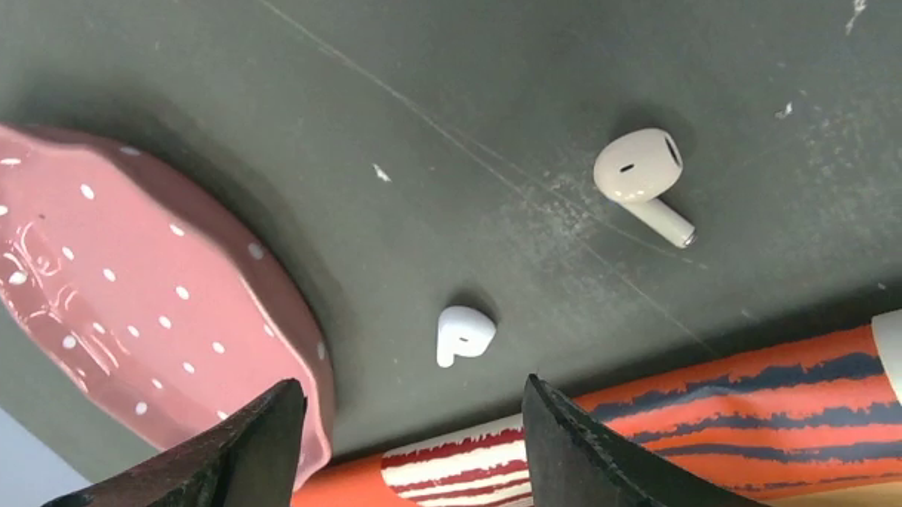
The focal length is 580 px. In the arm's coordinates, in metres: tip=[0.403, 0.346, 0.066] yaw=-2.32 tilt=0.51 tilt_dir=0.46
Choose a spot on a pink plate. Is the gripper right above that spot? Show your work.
Pink plate: at (147, 291)
Going straight down, the gripper lands at: (484, 291)
Offset right in the picture ≈ -0.149 m
Offset up in the picture ≈ -0.046 m
Picture right, in the arm's axes = (cos(yaw), sin(yaw)) = (cos(-2.32), sin(-2.32)) = (-0.681, -0.732)
Picture up, in the arm's axes = (-sin(yaw), cos(yaw)) = (0.732, -0.681)
Move = offset right * picture right + offset up * picture up = -0.149 * (-0.681, -0.732) + (-0.046) * (0.732, -0.681) = (0.068, 0.140) m
Target = tip + move = (0.403, 0.346) + (0.068, 0.140) = (0.471, 0.486) m
Length of the move = sqrt(0.068^2 + 0.140^2) = 0.156 m
Lined up (within 0.02 m)? 0.156 >= 0.02, so no
